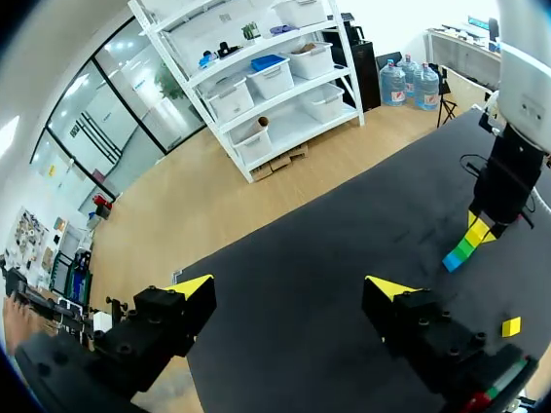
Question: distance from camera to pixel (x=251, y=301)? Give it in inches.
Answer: 15.3

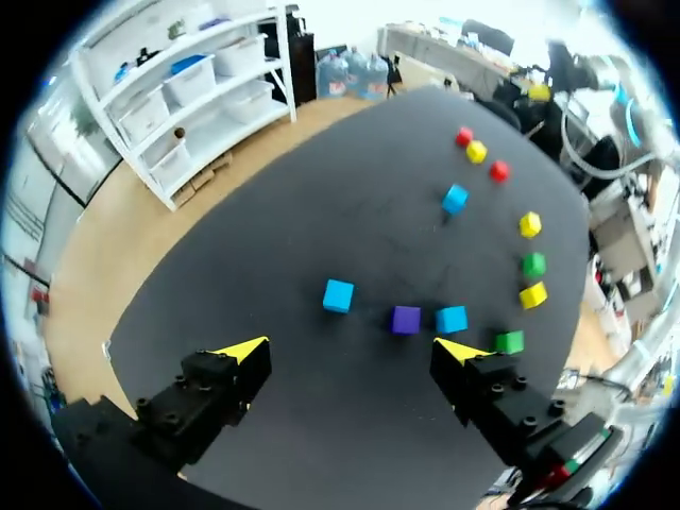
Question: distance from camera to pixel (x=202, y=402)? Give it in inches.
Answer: 1.9

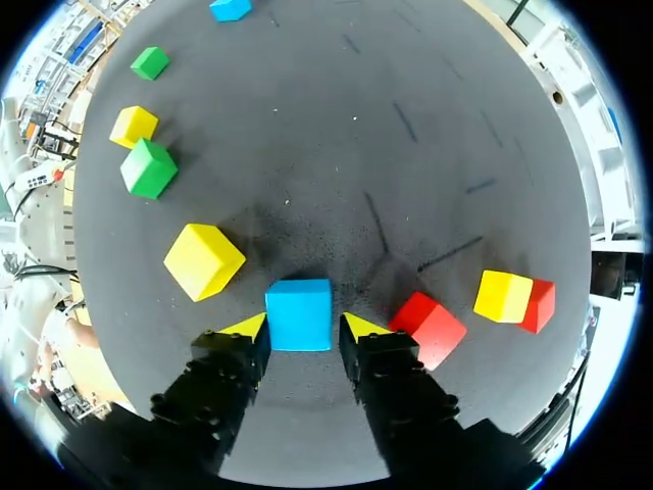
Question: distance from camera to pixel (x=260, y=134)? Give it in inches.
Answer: 5.0

